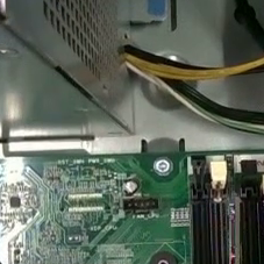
[request] So how far away from us is the surface at (105, 15) in this picture in inches? Round it. Just the number.
[reply] 6
[request] What's the straight distance from the surface at (105, 15) over to the surface at (144, 225) in inches? Round it. Just the number.
[reply] 4
[request] how far apart the surface at (220, 106) and the green motherboard seen at (72, 204)
[inches] Round it. Just the number.
[reply] 3
[request] Give the 3D distance separating the surface at (165, 213) and the surface at (152, 107). [inches] Round it. Just the number.
[reply] 2
[request] How far back from the lens is the green motherboard seen at (72, 204) in inches? Round it. Just the number.
[reply] 8
[request] Range to the surface at (165, 213) in inches? Round it. Just the number.
[reply] 8
[request] camera to the surface at (96, 160) distance pls
[inches] Round it. Just the number.
[reply] 8
